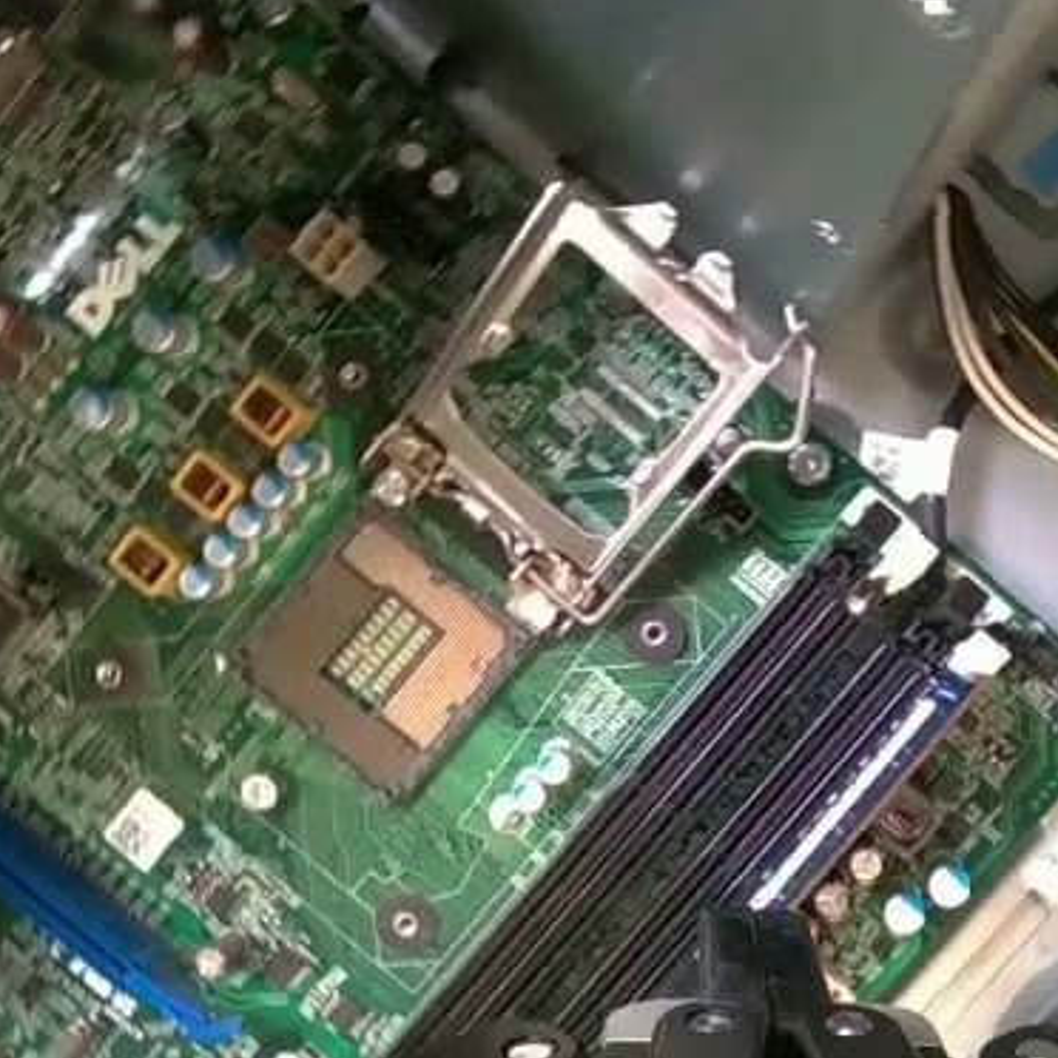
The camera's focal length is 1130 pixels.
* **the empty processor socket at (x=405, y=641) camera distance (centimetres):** 21.4
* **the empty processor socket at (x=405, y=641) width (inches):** 1.6
